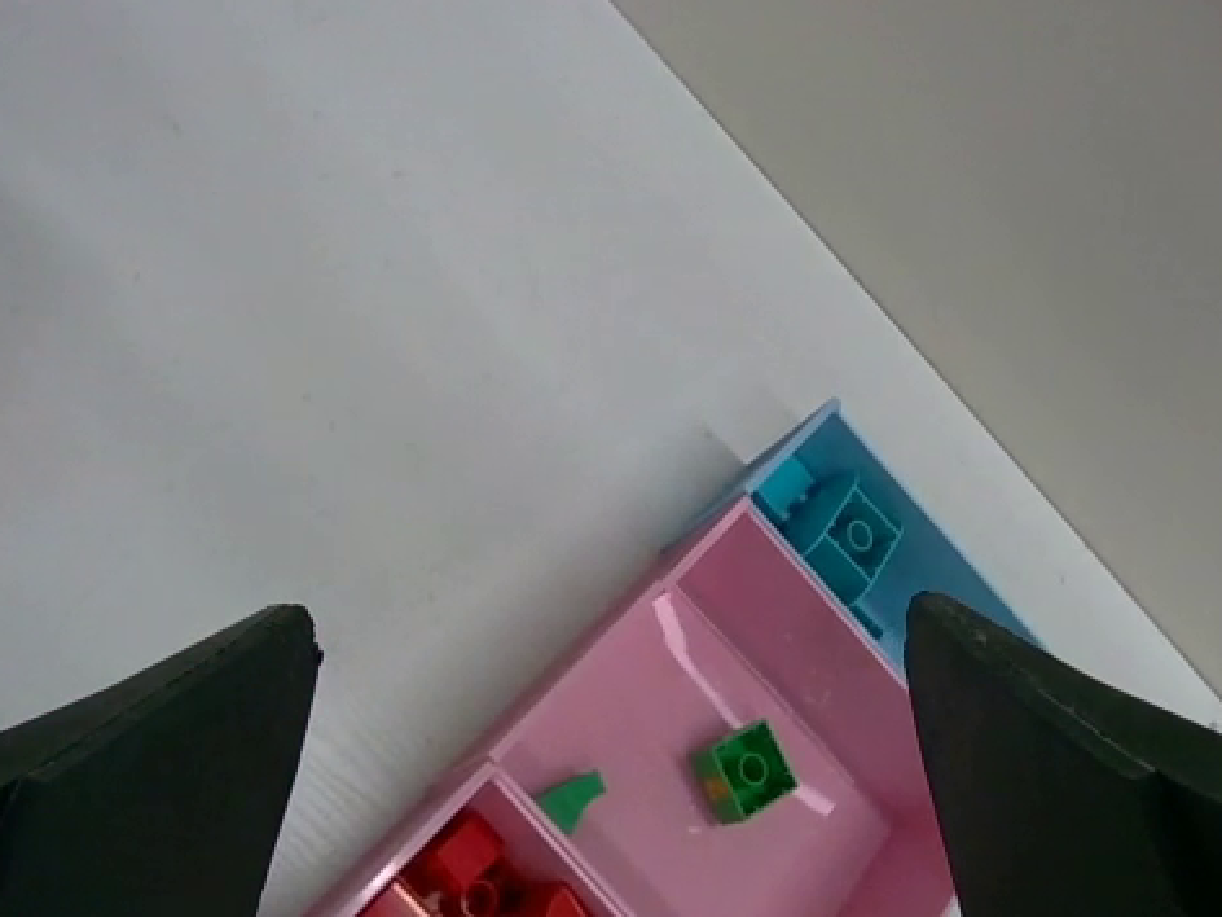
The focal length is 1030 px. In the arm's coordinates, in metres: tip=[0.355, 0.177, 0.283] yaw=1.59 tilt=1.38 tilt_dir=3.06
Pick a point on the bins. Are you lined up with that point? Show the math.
Bins: at (834, 884)
Spot straight below the gripper: (295, 856)
Gap right in the picture ≈ 0.225 m
Gap up in the picture ≈ 0.001 m
Picture right, in the arm's axes = (cos(yaw), sin(yaw)) = (cos(1.59), sin(1.59)) = (-0.019, 1.000)
Picture up, in the arm's axes = (-sin(yaw), cos(yaw)) = (-1.000, -0.019)
Move = gap right × picture right + gap up × picture up = 0.225 × (-0.019, 1.000) + 0.001 × (-1.000, -0.019) = (-0.005, 0.225) m
New position = tip + move = (0.355, 0.177) + (-0.005, 0.225) = (0.350, 0.402) m
Length of the move = √((-0.005)² + 0.225²) = 0.225 m
Lined up (within 0.02 m)? 0.225 ≥ 0.02, so no
